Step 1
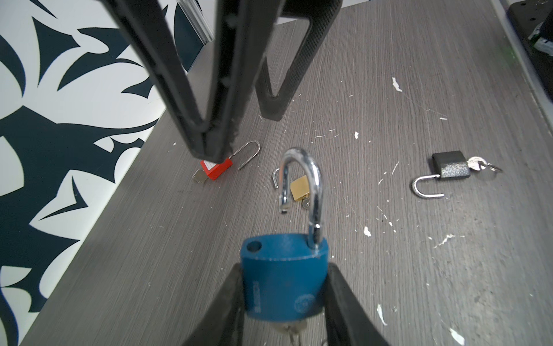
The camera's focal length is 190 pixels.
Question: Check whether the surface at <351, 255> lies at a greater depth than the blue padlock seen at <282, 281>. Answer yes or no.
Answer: yes

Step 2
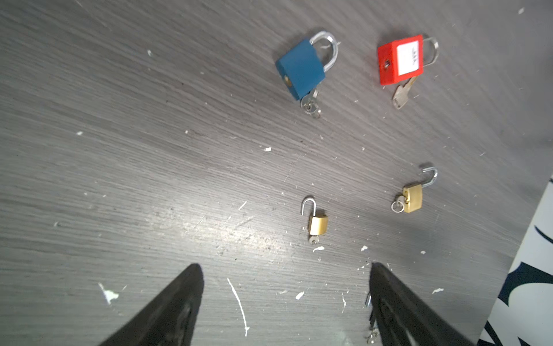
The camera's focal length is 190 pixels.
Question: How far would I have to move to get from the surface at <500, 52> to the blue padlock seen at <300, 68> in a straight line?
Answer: ~364 mm

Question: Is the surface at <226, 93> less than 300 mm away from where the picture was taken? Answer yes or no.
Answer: yes

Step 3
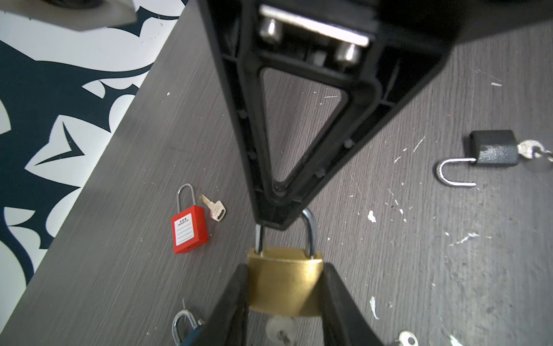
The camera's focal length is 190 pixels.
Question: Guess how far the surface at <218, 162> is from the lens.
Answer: ~294 mm

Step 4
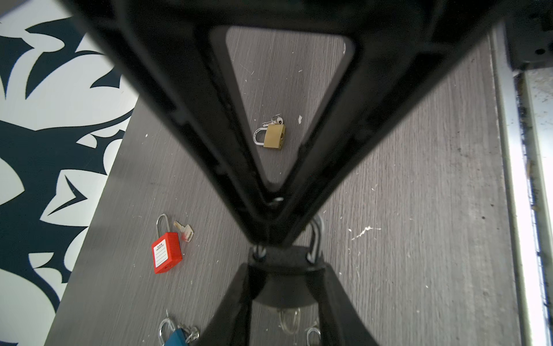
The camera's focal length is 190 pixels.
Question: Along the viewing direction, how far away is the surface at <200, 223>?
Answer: ~313 mm

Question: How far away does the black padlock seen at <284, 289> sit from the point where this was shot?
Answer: ~83 mm

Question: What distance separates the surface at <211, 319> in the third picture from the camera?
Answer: ~63 mm

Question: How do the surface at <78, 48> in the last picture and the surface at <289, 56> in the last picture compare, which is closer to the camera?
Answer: the surface at <289, 56> in the last picture

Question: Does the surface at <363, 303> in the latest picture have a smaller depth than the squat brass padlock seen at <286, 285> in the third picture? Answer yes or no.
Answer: no

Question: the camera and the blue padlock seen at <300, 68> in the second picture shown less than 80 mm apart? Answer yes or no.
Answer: no

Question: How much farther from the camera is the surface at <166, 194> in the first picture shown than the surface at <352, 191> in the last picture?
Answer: 149 mm

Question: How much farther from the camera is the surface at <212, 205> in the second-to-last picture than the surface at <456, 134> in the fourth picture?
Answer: 69 mm

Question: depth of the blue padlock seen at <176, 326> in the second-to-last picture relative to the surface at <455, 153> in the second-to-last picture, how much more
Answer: ~30 mm

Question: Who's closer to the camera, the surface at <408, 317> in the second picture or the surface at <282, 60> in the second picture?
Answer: the surface at <408, 317> in the second picture

